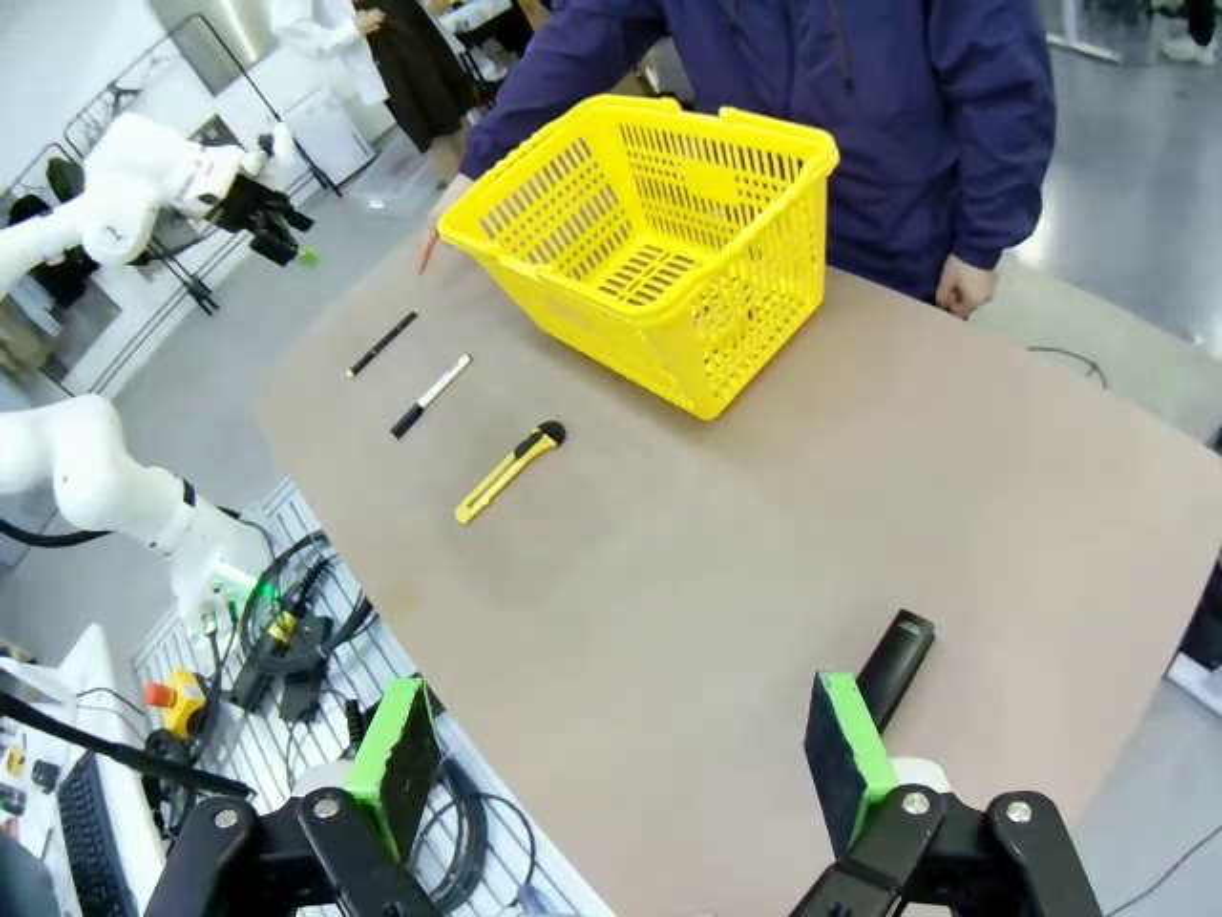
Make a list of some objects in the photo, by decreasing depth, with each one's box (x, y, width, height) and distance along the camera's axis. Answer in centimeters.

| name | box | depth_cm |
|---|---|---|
| black cylindrical object | [227, 615, 61, 98] | 85.0 |
| yellow plastic basket | [439, 96, 399, 322] | 80.5 |
| black keyboard | [57, 753, 80, 164] | 72.8 |
| yellow utility knife | [454, 420, 113, 105] | 71.3 |
| black cylindrical object | [857, 609, 79, 123] | 43.6 |

